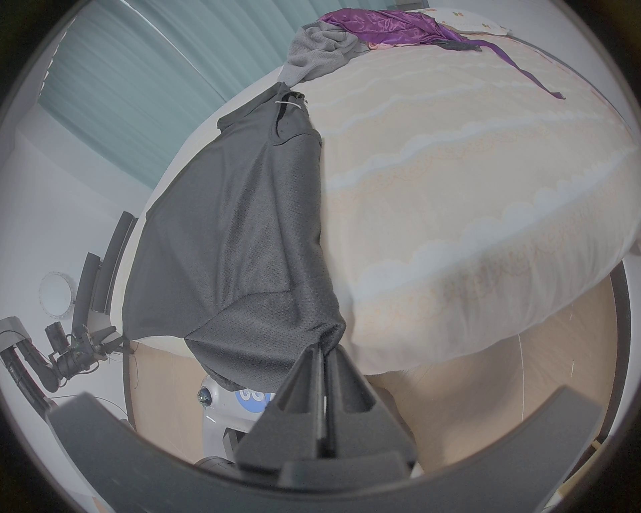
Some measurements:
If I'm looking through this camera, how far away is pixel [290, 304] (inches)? 3.9
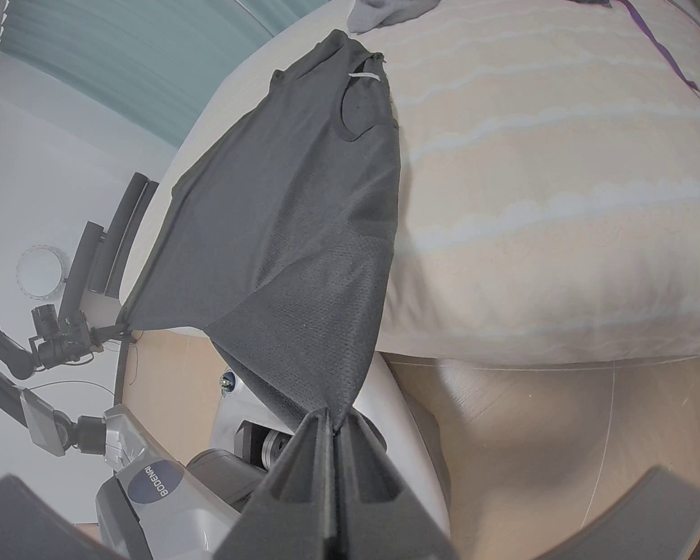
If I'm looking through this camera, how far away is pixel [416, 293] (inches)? 5.9
